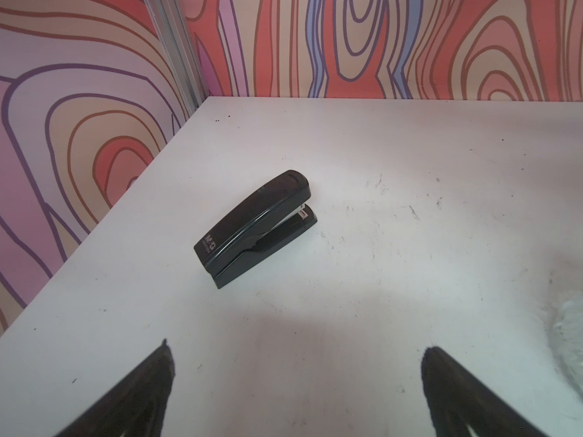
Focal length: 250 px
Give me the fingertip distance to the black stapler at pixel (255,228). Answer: 10.7 cm away.
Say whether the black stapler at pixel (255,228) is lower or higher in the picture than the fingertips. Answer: The black stapler at pixel (255,228) is higher in the picture.
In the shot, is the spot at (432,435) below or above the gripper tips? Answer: In the shot, the spot at (432,435) is below the gripper tips.
